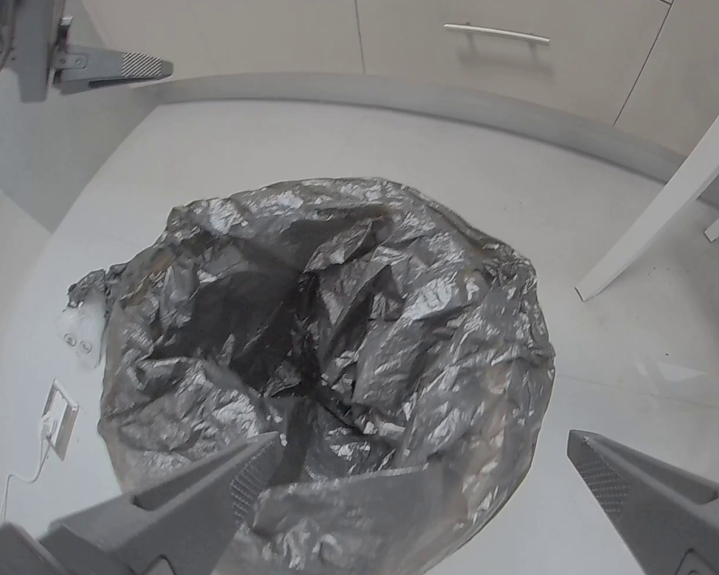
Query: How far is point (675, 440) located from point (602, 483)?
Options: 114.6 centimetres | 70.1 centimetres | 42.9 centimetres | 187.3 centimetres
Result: 42.9 centimetres
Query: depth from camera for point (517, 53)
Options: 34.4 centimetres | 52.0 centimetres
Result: 34.4 centimetres
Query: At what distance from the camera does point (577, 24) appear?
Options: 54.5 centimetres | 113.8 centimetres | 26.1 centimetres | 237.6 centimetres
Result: 26.1 centimetres
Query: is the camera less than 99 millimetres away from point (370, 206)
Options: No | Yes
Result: No
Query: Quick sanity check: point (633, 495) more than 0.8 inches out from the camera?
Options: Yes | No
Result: Yes
